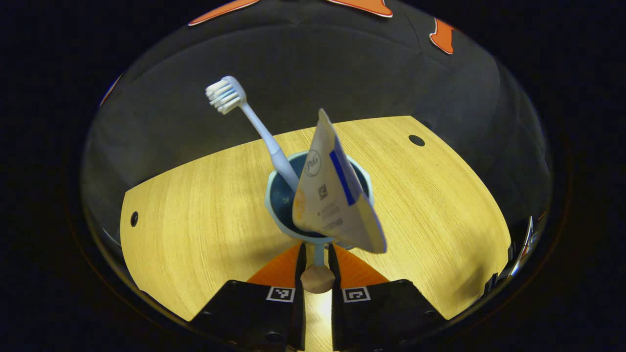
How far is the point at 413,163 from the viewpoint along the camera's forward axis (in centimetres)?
36.4

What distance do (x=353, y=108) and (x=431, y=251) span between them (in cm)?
46.6

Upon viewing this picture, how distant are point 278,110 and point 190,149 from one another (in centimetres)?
27.8

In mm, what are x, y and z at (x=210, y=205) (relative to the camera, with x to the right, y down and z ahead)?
(-244, 70, 309)

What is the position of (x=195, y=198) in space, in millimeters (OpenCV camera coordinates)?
(-299, 57, 316)

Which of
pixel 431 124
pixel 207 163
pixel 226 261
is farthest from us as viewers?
pixel 431 124

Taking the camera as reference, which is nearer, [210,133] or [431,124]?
[210,133]

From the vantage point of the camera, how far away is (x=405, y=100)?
418 millimetres

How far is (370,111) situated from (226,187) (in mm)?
491

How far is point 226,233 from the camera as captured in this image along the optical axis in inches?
10.64

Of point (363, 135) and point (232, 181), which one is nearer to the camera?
point (232, 181)

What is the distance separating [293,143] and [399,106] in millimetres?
407

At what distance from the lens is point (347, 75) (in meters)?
0.30

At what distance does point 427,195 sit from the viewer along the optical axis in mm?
302

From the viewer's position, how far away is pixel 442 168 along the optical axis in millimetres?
353

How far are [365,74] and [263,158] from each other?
373 millimetres

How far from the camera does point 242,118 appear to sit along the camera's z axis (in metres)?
0.33

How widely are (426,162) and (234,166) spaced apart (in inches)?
21.30

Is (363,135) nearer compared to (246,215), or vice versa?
(246,215)

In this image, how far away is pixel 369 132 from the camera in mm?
437

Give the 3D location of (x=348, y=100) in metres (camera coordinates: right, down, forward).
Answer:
(0.101, -0.249, 0.379)

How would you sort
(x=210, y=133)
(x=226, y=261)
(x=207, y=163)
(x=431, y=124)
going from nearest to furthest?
(x=226, y=261) → (x=210, y=133) → (x=207, y=163) → (x=431, y=124)

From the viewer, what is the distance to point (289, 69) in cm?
25.0
